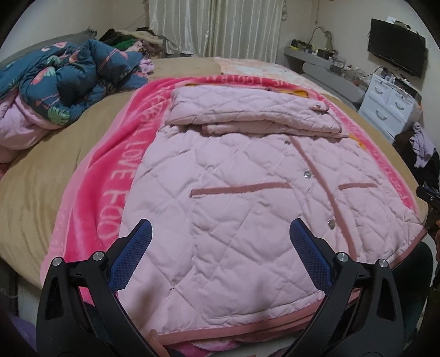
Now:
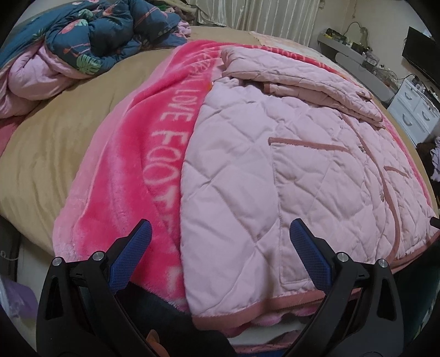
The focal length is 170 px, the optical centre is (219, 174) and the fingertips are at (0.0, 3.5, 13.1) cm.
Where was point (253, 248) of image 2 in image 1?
[170, 290]
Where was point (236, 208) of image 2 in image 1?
[154, 259]
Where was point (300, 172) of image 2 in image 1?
[213, 222]
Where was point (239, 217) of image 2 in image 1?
[157, 266]
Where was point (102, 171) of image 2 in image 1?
[71, 227]
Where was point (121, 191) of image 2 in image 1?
[82, 245]
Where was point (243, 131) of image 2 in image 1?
[167, 188]
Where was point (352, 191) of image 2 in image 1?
[278, 231]
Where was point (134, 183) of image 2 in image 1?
[90, 238]
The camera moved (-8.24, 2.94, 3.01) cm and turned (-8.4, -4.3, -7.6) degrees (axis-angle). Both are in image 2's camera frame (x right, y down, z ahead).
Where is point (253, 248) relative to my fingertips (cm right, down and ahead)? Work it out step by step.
Match in image 1: (170, 290)
Lens distortion: too large to triangulate
Depth by eye ≈ 12.8 cm
Right of the camera ≈ 2.8 cm
Down from the camera ≈ 6.1 cm
Offset = (right, down, depth) − fingertips = (2.8, 6.1, 12.8) − (0.0, 3.5, 13.1) = (2.8, 2.6, -0.3) cm
Would the fingertips close on that exact spot? no
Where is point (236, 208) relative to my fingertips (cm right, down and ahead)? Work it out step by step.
Match in image 1: (154, 259)
Lens distortion: too large to triangulate
Depth by eye ≈ 14.1 cm
Right of the camera = (x − centre x) × depth ÷ focal length = (236 − 219) × 14.1 ÷ 170 = 1.4 cm
Down from the camera = (y − centre y) × depth ÷ focal length = (208 − 174) × 14.1 ÷ 170 = 2.8 cm
Offset = (right, down, depth) − fingertips = (1.4, 2.8, 14.1) − (0.0, 3.5, 13.1) = (1.4, -0.7, 1.0) cm
Would the fingertips close on that exact spot? maybe
